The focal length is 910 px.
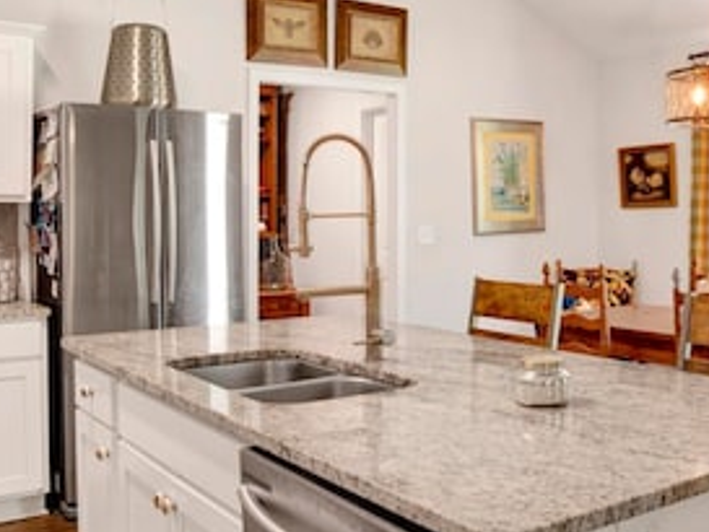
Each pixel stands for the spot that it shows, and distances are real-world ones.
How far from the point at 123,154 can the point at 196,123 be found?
14.9 inches

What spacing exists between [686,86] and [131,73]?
8.20ft

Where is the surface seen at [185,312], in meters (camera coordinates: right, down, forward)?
(-0.75, 0.21, 4.33)

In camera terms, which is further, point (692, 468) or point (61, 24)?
point (61, 24)

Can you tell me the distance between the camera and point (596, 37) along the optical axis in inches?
241

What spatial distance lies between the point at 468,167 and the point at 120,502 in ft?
12.2

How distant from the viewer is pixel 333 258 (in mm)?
7811

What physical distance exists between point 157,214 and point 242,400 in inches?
93.2

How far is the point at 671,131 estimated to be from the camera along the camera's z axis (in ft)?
19.1

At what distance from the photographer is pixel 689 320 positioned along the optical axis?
234 centimetres

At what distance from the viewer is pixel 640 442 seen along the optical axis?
156 centimetres

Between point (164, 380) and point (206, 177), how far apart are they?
222 centimetres

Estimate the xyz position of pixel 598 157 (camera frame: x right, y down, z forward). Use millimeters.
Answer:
(1777, -793, 6421)

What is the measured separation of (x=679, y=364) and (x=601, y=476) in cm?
111

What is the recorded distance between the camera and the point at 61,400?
420 cm

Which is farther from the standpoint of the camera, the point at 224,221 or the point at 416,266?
the point at 416,266

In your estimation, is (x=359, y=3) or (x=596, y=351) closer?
(x=596, y=351)

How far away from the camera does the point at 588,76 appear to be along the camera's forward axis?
6.36 metres

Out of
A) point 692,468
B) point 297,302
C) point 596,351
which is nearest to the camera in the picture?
point 692,468

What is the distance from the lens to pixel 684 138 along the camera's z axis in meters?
5.77

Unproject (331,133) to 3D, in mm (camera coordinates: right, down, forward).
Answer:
(-171, -1104, 7614)

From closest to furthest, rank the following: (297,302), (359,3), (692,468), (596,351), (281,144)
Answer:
(692,468) → (596,351) → (359,3) → (297,302) → (281,144)

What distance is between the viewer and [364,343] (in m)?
2.69
